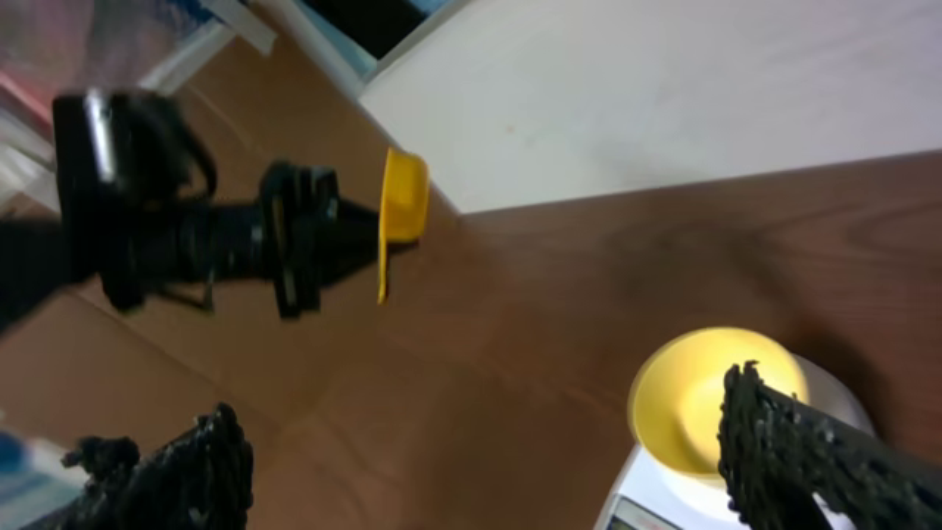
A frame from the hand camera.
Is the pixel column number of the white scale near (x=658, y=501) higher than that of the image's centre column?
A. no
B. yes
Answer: B
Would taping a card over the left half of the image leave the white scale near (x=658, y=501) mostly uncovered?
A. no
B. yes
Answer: B
